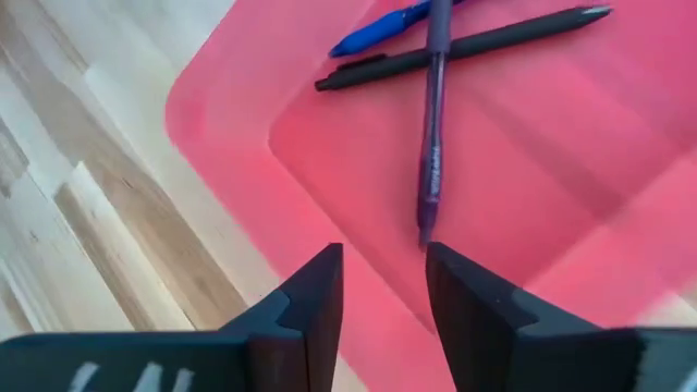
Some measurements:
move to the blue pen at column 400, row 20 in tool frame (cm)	1.3 right, 7.7 up and 10.9 forward
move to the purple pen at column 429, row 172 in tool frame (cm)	2.7 right, 0.5 up and 7.3 forward
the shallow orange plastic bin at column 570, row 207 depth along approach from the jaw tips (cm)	5.7
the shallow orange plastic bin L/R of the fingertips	right
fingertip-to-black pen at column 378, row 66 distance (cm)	11.8
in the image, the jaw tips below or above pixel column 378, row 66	below
